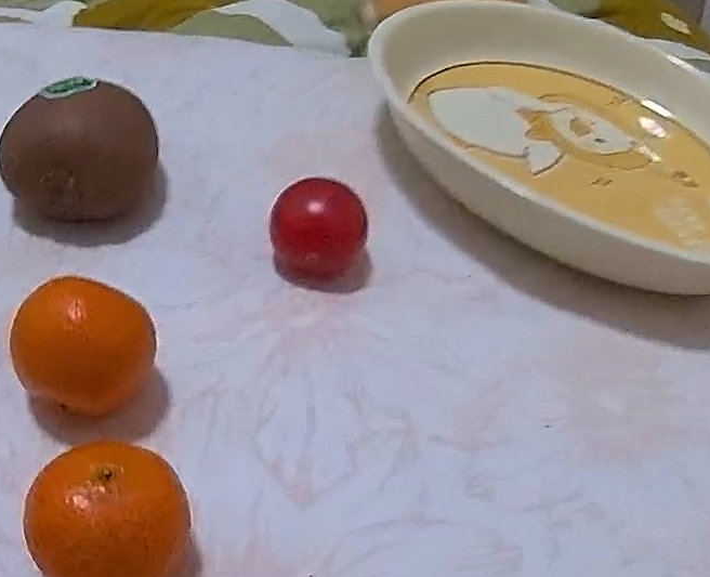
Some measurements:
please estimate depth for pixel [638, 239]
Pixel [638, 239] sits about 24.7 cm away.
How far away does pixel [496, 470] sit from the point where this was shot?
It's roughly 21.2 cm from the lens.
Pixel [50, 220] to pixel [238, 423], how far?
About 10.7 cm, straight-line.
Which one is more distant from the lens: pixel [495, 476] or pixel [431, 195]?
Pixel [431, 195] is further away.
